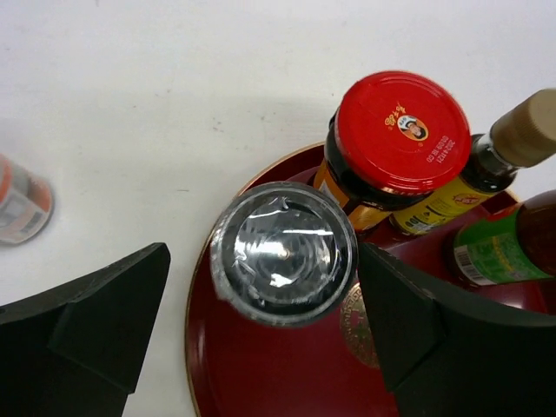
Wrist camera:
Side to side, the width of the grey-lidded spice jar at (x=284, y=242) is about 0.06 meters.
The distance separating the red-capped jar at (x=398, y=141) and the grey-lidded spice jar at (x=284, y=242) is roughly 0.07 meters.
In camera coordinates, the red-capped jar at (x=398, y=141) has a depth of 0.16 meters.
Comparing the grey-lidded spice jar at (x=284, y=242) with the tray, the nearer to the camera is the grey-lidded spice jar.
